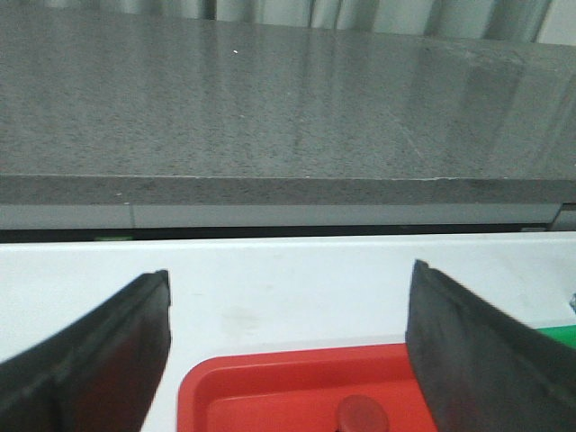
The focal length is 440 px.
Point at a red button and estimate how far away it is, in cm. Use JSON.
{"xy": [358, 414], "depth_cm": 32.2}
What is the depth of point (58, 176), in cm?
48.6
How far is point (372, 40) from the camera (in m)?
1.041
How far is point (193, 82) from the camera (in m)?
0.729
